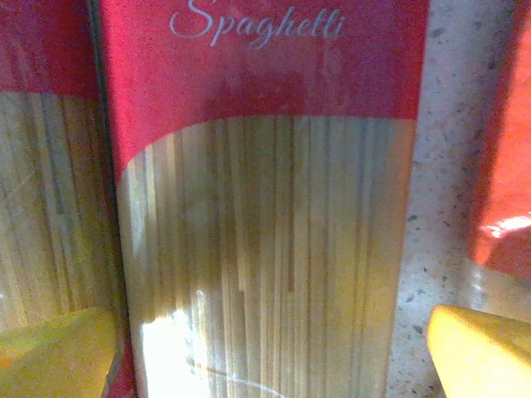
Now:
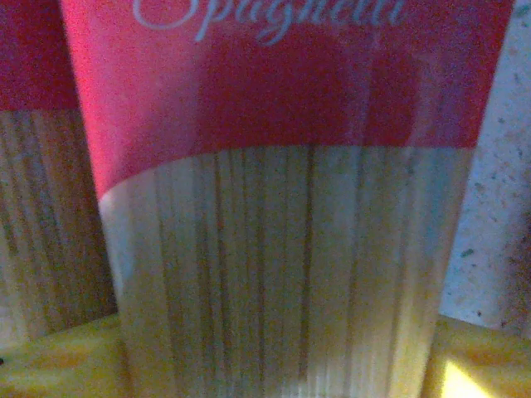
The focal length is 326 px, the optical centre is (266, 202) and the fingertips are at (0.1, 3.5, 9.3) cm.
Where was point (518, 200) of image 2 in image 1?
[447, 174]
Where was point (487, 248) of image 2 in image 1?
[427, 213]
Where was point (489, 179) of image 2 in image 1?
[424, 158]
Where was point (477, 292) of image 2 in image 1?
[422, 251]
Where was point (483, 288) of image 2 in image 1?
[426, 248]
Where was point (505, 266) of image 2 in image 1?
[442, 229]
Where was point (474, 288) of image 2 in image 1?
[420, 247]
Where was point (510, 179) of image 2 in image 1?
[440, 157]
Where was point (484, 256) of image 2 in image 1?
[425, 220]
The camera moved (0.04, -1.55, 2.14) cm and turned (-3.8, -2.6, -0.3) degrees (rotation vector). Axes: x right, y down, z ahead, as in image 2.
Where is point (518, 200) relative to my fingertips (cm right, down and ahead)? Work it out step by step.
Same point in image 1: (447, 174)
Lens distortion: small
Corrected for the turn = (447, 174) rotated by (3.8, 2.6, 0.3) degrees = (469, 152)
Parallax in x = 469 − 518 = -49 px
Pixels from centre = 469 − 266 = 203 px
Depth = (focal length × move right − pixels from centre × move ahead) / parallax = (326 × 0.04 − 203 × 2.14) / (-49) = (13.04 − 434.42) / (-49) = -421.38 / (-49) = 8.6 cm
Right of the camera = (x − centre x) × depth / focal length = (518 − 266) × 8.6 / 326 = 6.6 cm
Down from the camera = (y − centre y) × depth / focal length = (200 − 202) × 8.6 / 326 = -0.1 cm
Offset = (right, down, depth) − fingertips = (6.6, -0.1, 8.6) − (0.1, 3.5, 9.3) = (6.5, -3.6, -0.7) cm
Would the fingertips close on that exact spot? no
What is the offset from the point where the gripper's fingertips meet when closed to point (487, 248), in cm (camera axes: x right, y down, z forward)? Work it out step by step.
Same point in image 1: (427, 213)
Lens distortion: small
Corrected for the turn = (427, 213) rotated by (3.8, 2.6, 0.3) degrees = (446, 192)
Parallax in y = 192 − 248 = -56 px
Pixels from centre = 192 − 202 = -10 px
Depth = (focal length × move down − pixels from centre × move ahead) / parallax = (326 × (-1.55) − (-10) × 2.14) / (-56) = (-505.3 − (-21.4)) / (-56) = -483.9 / (-56) = 8.6 cm
Right of the camera = (x − centre x) × depth / focal length = (487 − 266) × 8.6 / 326 = 5.8 cm
Down from the camera = (y − centre y) × depth / focal length = (248 − 202) × 8.6 / 326 = 1.2 cm
Offset = (right, down, depth) − fingertips = (5.8, 1.2, 8.6) − (0.1, 3.5, 9.3) = (5.7, -2.3, -0.7) cm
Would the fingertips close on that exact spot? no
